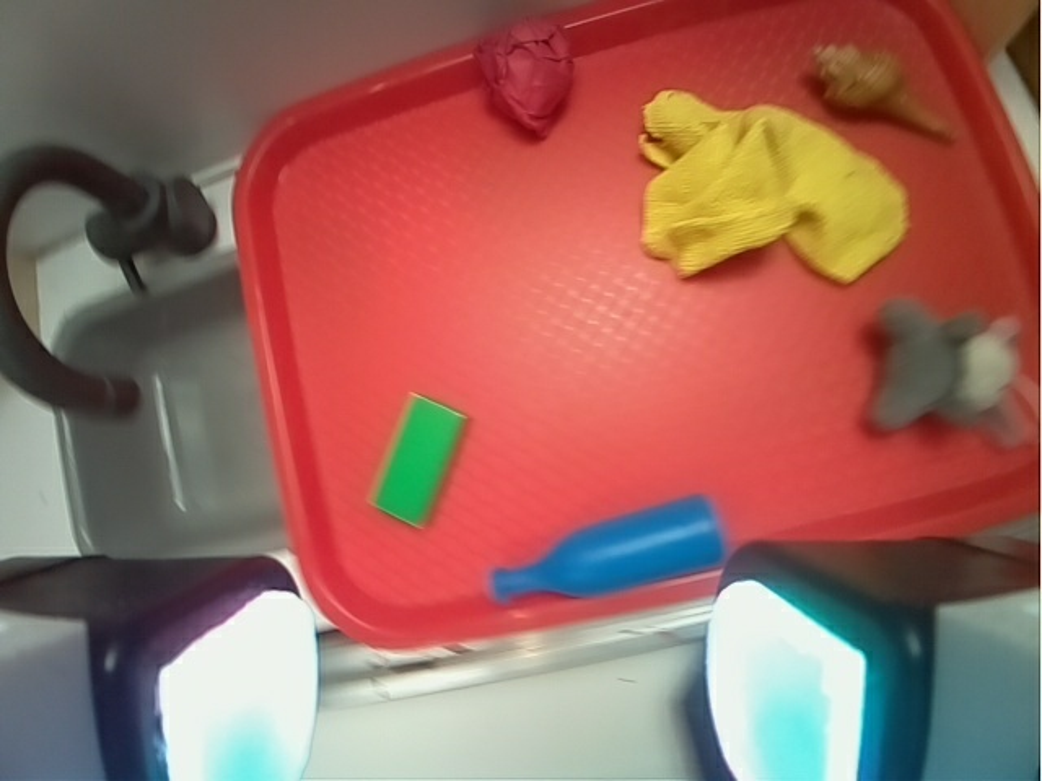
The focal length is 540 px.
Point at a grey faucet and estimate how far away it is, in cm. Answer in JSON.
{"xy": [147, 212], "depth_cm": 29.6}
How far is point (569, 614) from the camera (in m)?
0.261
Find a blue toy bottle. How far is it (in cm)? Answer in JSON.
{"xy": [668, 541], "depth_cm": 23.9}
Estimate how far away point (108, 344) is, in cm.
34.3
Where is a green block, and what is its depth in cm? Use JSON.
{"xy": [420, 451], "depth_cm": 27.9}
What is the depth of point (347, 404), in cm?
30.4
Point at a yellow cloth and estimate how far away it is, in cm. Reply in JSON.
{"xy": [757, 174], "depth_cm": 22.6}
